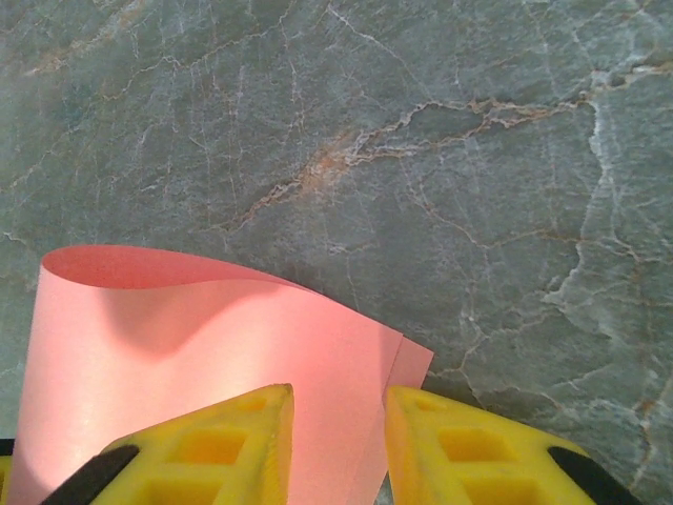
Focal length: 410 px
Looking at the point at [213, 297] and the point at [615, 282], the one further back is the point at [213, 297].
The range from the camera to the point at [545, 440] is 65 mm.
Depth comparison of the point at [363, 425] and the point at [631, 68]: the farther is the point at [363, 425].
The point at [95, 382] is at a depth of 86 mm.
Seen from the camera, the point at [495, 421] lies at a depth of 72 mm.
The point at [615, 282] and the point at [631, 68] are 40 mm apart.
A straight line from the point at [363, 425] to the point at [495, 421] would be 35 mm long.
